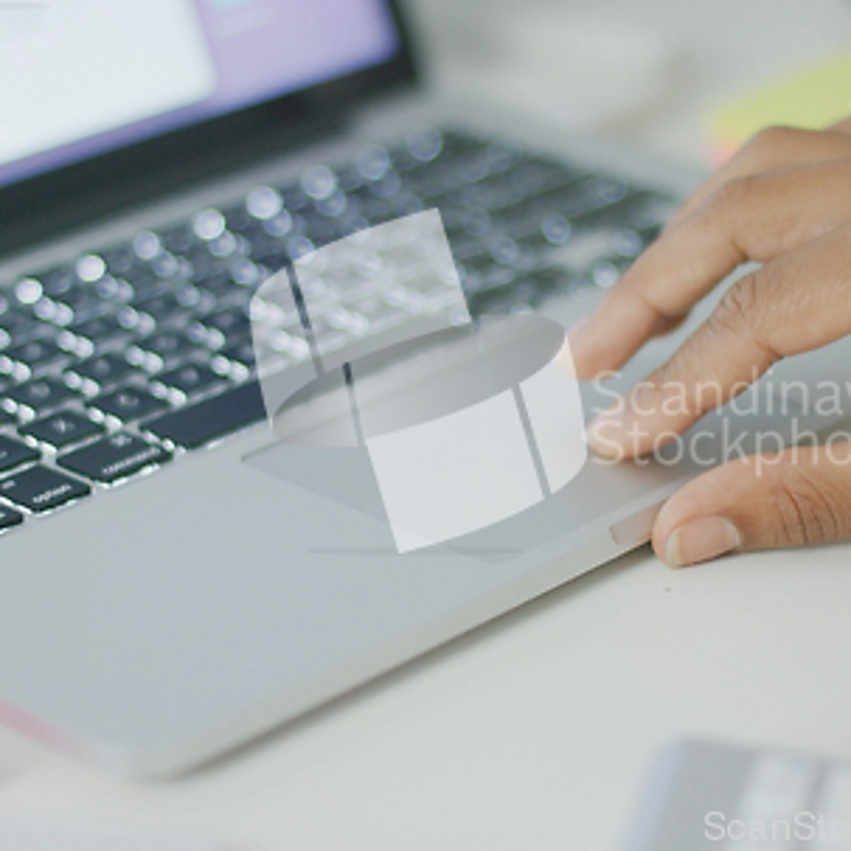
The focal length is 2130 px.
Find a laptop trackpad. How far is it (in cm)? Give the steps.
Location: (560, 506)
Edges: (256, 467), (818, 428)
Size in the image = sqrt((818 - 256)^2 + (467 - 428)^2) = 563 px
Actual size ≈ 11.1 cm
Distance = focal length * actual size / size in the image = 2130 * 11.1 / 563 = 42.0 cm
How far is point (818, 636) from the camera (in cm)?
39.0
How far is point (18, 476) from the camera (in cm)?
42.5
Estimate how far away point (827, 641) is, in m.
0.388
